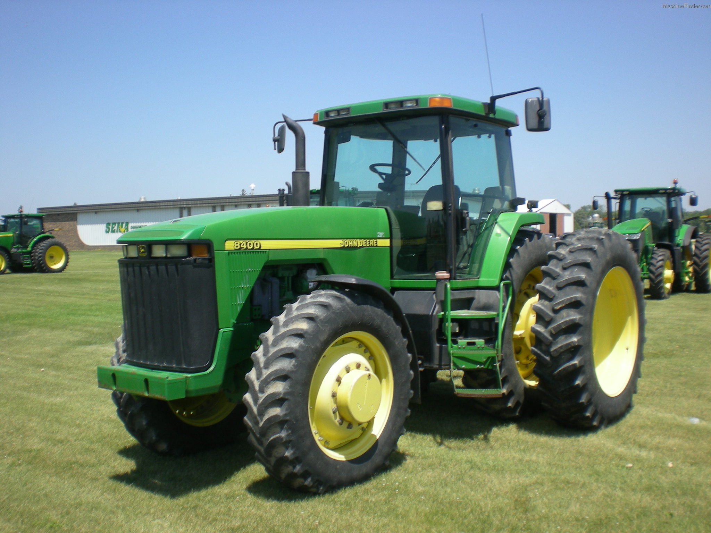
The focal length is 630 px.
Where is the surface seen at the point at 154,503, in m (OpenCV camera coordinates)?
(-1.13, 1.34, 3.56)

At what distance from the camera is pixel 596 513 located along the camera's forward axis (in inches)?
129

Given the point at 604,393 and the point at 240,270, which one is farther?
the point at 604,393

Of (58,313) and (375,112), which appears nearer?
(375,112)

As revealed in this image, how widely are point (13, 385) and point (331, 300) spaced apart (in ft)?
14.3

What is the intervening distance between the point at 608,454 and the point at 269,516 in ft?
7.37

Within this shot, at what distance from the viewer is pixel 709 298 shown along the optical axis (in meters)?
13.1

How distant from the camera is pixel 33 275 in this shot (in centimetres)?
2073

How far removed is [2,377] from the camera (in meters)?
6.68

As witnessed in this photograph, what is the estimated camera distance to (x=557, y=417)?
4.57m

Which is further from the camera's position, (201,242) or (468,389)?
(468,389)

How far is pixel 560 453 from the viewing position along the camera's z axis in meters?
4.15

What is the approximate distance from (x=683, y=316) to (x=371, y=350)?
27.6ft

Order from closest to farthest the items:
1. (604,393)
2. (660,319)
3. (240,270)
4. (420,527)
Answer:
(420,527) → (240,270) → (604,393) → (660,319)

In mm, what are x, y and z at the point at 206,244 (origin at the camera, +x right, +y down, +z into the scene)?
(-862, -129, 3656)

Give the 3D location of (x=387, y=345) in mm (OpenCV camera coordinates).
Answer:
(199, 492, 3957)

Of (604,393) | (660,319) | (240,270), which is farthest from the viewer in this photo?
(660,319)

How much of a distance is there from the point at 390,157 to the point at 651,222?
1098 centimetres

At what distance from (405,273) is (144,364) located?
6.55ft

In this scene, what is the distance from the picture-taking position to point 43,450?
4449 millimetres

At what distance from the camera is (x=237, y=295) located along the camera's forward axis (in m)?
3.81

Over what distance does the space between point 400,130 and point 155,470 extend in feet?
9.80

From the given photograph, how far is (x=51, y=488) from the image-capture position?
3793 millimetres
